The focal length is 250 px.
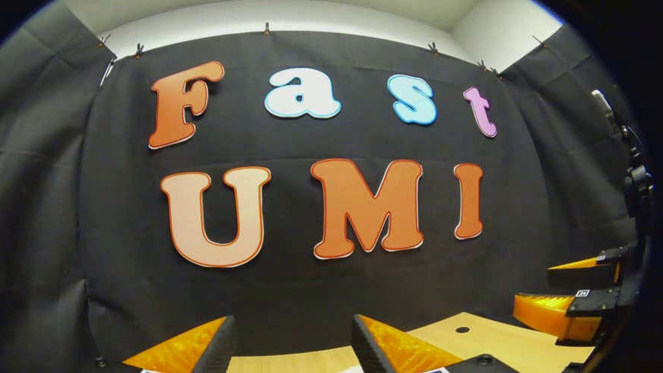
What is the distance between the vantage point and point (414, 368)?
0.205 feet

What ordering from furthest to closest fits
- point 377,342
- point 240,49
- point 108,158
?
point 240,49, point 108,158, point 377,342

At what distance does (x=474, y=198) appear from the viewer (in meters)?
0.796

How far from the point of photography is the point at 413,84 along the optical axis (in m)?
0.821

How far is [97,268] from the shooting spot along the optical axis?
41.5 cm

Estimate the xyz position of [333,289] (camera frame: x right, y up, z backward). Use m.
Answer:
(0.012, -0.317, -0.602)

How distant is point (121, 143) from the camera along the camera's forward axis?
0.505 metres

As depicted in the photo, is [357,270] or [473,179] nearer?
[357,270]

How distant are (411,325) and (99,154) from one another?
3.949ft

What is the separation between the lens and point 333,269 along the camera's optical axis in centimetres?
61.2

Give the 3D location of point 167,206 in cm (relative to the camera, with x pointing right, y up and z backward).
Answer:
(-42.6, -5.0, -52.2)

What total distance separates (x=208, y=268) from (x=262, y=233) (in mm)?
183

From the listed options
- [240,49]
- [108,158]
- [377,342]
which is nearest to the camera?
[377,342]

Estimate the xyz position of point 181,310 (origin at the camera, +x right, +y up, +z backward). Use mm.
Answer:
(-409, -388, -488)

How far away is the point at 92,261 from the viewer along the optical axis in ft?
1.349

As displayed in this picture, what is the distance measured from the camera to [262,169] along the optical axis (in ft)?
1.988

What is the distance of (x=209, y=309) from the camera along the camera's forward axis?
50.9cm

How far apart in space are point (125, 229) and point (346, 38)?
106.8 centimetres

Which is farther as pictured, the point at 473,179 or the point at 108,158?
the point at 473,179

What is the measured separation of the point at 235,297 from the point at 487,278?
944 mm

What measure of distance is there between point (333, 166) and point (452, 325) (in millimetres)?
781

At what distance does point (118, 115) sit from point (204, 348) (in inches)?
32.83

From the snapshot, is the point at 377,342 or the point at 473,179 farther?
the point at 473,179
